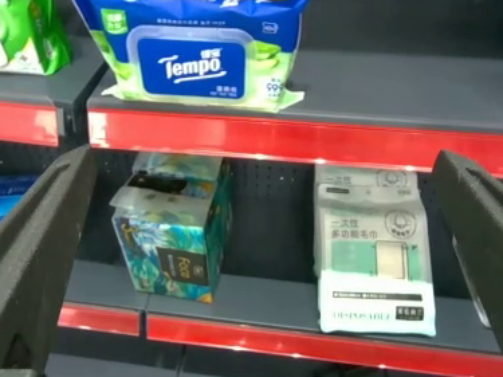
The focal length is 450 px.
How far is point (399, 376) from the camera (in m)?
0.973
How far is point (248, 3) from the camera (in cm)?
36.1
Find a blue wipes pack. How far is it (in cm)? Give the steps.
Location: (197, 47)
Endpoints: (98, 44), (295, 50)
Size in the image = √((295 - 98)² + (50 - 44)²) = 197 px
Real size ≈ 17.6 cm
Distance = focal length × real size / size in the image = 450 × 17.6 / 197 = 40.2 cm
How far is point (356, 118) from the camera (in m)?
0.413
